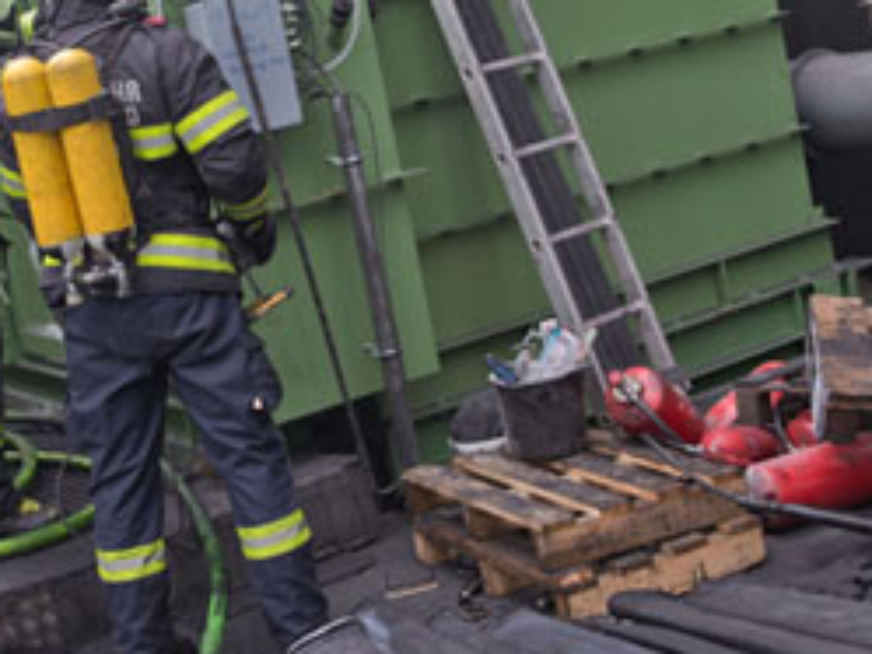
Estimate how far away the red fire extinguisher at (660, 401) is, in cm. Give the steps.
Opposite edges: (603, 392), (704, 419)
True size ≈ 39.7 cm
Size in pixels = sqrt((704 - 603)^2 + (419 - 392)^2) = 105 px
Focal length ≈ 1430 px
Depth = focal length * true size / size in pixels = 1430 * 39.7 / 105 = 540.7 cm
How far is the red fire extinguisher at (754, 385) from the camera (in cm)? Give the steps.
Opposite edges: (708, 430), (790, 363)
True size ≈ 41.0 cm
Size in pixels = sqrt((790 - 708)^2 + (430 - 363)^2) = 106 px
Depth = focal length * true size / size in pixels = 1430 * 41.0 / 106 = 553.1 cm
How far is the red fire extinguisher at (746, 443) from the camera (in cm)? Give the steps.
Opposite edges: (698, 447), (783, 446)
True size ≈ 31.4 cm
Size in pixels = sqrt((783 - 698)^2 + (447 - 446)^2) = 85 px
Depth = focal length * true size / size in pixels = 1430 * 31.4 / 85 = 528.3 cm
